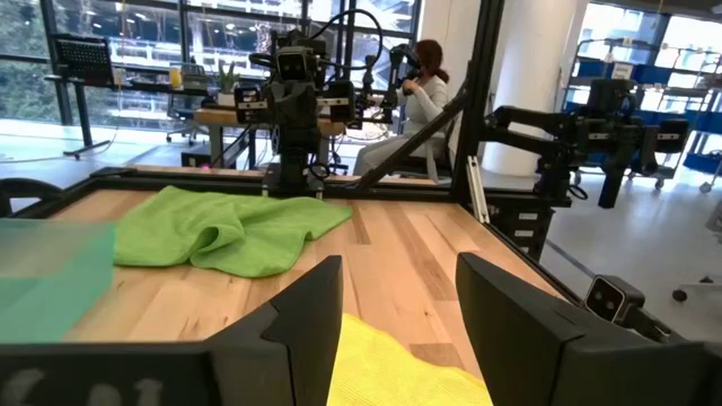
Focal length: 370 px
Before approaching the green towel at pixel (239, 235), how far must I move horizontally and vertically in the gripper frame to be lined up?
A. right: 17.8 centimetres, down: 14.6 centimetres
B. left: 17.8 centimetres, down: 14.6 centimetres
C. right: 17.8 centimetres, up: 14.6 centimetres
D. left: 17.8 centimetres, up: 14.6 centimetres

B

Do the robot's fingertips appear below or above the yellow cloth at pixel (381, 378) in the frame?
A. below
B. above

B

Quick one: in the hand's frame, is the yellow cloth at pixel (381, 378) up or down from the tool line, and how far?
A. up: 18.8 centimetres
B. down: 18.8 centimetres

B

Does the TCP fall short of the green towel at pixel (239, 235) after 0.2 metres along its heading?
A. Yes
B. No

A

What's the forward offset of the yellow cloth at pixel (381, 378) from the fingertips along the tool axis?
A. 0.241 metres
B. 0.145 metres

B

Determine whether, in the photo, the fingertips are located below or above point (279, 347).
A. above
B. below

A

